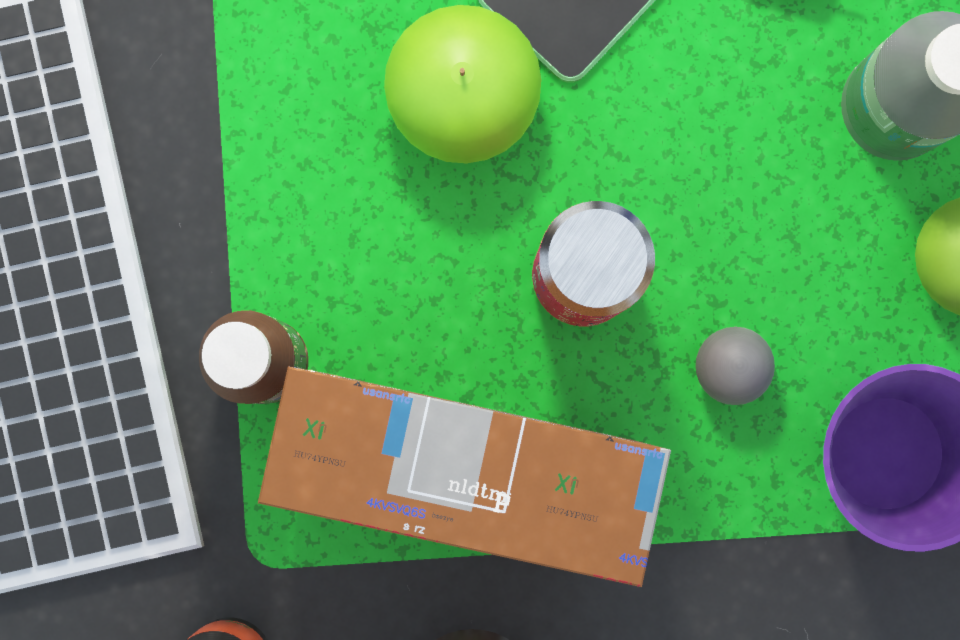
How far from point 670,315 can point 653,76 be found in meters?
0.12

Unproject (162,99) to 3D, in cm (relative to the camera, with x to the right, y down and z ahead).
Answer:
(-16.5, -11.4, 111.5)

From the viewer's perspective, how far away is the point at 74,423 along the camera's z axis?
1092 millimetres

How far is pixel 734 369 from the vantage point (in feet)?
3.51

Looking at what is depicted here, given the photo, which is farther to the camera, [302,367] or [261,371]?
[302,367]

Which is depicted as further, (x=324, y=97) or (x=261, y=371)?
(x=324, y=97)

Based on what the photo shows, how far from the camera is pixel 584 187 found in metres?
1.11

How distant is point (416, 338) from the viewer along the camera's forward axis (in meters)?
1.11

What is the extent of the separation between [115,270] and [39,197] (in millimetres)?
54

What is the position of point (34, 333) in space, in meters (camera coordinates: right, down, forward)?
(-0.227, 0.007, 1.093)

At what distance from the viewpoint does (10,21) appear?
1099 mm

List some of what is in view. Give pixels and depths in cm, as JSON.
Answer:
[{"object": "ball", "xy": [735, 365], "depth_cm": 106.9}, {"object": "cup", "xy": [899, 457], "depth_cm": 110.3}]

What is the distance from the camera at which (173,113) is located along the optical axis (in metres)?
1.11

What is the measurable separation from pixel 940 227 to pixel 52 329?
0.45m

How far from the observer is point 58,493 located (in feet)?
3.59

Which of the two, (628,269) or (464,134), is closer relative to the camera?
(628,269)

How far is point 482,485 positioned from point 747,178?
11.58 inches

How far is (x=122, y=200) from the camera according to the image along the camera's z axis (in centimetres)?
110.0
